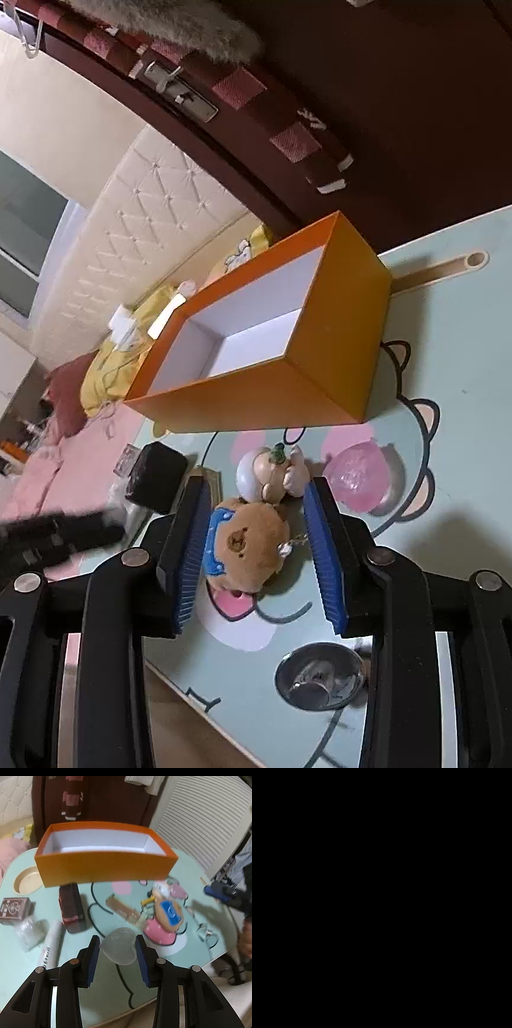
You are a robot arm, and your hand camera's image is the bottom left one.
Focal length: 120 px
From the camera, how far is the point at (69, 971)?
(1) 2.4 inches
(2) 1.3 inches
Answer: 1
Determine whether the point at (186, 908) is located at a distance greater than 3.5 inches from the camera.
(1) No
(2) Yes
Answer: 2
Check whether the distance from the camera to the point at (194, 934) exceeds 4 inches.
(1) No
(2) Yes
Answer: 2
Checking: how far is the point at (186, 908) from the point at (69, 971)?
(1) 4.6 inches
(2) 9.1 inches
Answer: 2
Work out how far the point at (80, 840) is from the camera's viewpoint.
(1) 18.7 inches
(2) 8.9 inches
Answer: 2
